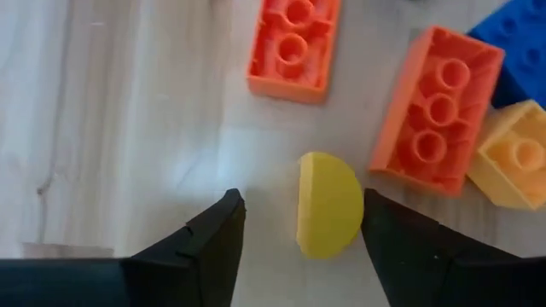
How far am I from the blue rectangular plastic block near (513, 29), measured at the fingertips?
11.6 cm

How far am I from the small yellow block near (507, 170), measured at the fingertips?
8.4 cm

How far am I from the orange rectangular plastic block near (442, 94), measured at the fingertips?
7.2 cm

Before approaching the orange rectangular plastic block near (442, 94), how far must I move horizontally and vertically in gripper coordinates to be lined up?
5.7 cm right, 4.1 cm up

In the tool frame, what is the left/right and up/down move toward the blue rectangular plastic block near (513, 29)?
9.0 cm right, 6.6 cm up

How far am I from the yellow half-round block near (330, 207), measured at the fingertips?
1.6 cm

